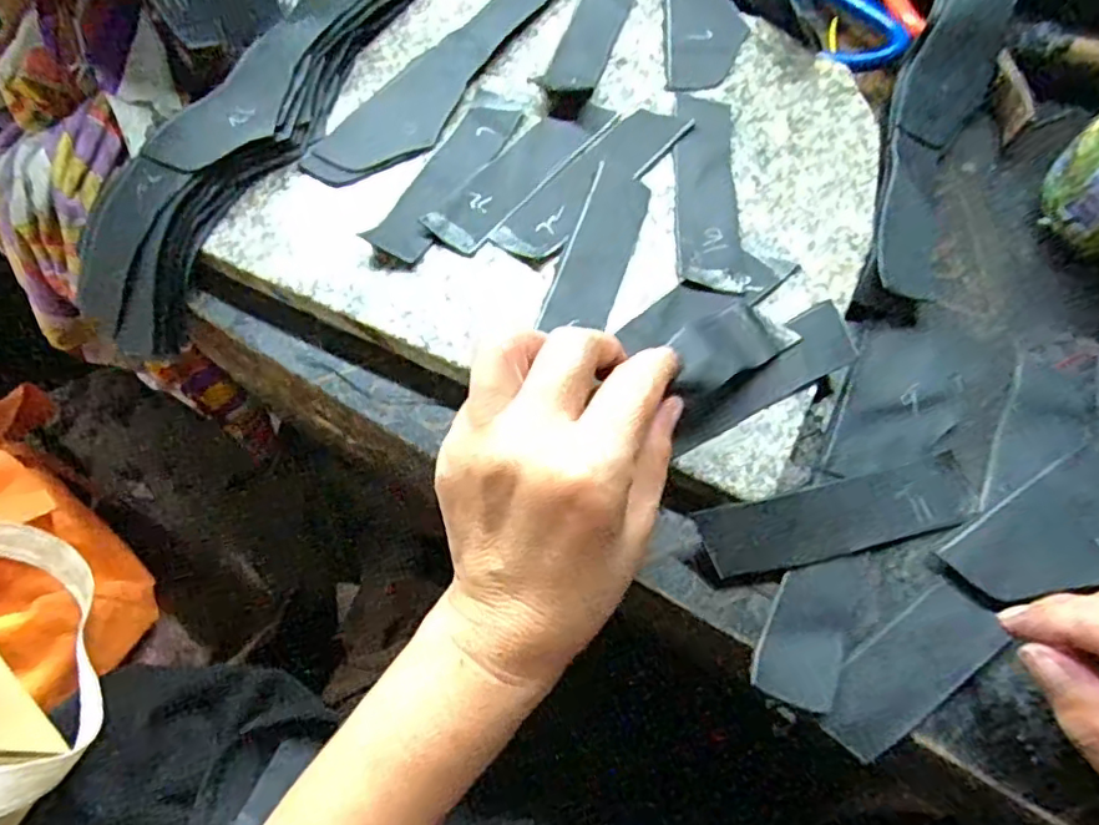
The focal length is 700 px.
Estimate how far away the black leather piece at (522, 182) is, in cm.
36.3
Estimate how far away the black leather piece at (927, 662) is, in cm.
26.7
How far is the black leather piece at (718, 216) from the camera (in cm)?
34.7
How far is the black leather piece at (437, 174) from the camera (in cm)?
36.1
